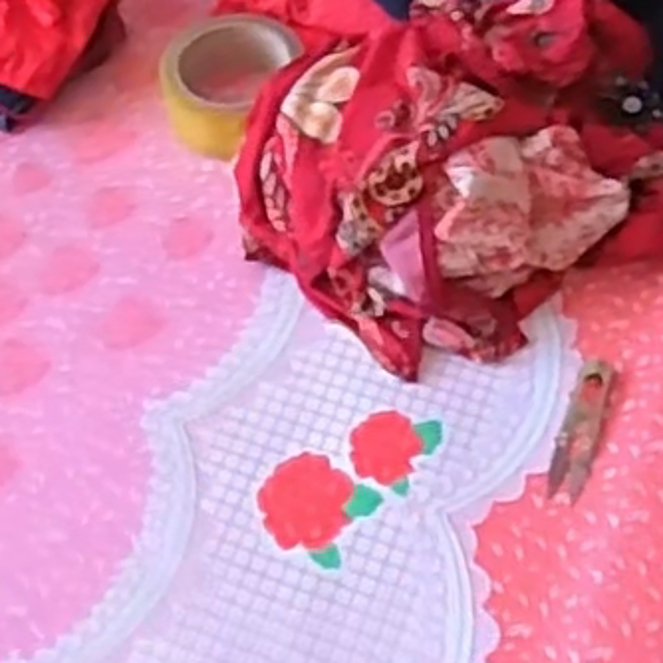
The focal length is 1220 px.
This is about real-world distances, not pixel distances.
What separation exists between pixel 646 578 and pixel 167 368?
30.2 cm

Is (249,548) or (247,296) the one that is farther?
(247,296)

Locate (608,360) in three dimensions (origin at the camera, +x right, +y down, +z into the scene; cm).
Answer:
(16.6, 1.7, 74.3)

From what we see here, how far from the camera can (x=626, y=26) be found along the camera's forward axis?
0.763m

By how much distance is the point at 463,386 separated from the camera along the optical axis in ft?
2.424

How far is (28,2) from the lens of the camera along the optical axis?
0.831 m

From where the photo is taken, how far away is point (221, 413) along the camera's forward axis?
2.407ft

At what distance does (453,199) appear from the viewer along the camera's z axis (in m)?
0.728

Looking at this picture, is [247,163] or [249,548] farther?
[247,163]

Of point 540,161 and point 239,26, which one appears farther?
point 239,26

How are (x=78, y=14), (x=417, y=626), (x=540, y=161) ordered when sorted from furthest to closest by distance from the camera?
(x=78, y=14) > (x=540, y=161) > (x=417, y=626)

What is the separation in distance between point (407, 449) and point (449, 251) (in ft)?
0.395

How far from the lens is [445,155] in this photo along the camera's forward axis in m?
0.722

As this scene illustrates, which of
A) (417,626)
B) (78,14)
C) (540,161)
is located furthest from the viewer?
(78,14)

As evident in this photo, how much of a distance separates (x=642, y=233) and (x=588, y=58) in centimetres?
11.4

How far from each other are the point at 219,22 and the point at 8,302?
0.798ft

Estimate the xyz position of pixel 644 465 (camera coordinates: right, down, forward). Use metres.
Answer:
(0.175, 0.075, 0.696)

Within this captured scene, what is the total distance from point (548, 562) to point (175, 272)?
0.295 m

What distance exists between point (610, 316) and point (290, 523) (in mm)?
238

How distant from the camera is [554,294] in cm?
77.5

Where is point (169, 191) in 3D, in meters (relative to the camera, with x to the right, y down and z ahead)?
(-0.110, -0.095, 0.821)

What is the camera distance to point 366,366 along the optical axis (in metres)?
0.749

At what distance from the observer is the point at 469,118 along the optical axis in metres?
0.724
